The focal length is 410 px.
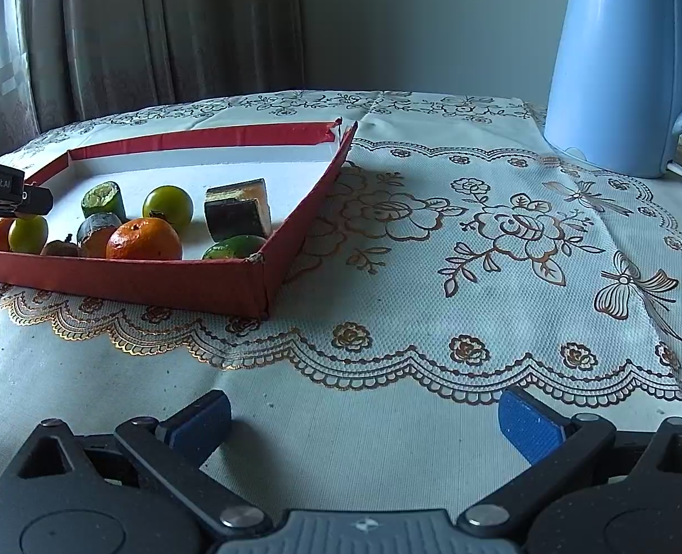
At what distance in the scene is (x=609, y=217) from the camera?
0.262 m

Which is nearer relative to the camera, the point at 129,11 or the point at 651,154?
the point at 651,154

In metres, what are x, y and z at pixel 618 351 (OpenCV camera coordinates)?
(0.131, 0.035, 0.165)

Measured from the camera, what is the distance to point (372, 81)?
115.3 centimetres

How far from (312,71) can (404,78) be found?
33.8 centimetres

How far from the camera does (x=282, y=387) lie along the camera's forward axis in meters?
0.165

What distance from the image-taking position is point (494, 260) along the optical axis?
0.227 m

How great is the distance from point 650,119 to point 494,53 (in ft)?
2.463

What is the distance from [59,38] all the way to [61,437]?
37.61 inches

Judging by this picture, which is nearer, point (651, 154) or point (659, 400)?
point (659, 400)

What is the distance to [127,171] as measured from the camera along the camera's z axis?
37.5 cm

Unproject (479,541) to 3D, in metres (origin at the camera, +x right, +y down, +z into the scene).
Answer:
(0.019, 0.038, 0.049)

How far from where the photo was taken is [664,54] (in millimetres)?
260

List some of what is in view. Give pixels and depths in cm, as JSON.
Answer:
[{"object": "light blue kettle", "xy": [637, 62], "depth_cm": 27.7}]

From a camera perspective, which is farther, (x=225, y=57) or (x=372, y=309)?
(x=225, y=57)

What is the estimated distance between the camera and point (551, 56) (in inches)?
32.57

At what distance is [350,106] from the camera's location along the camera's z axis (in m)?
0.503

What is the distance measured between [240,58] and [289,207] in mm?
1067
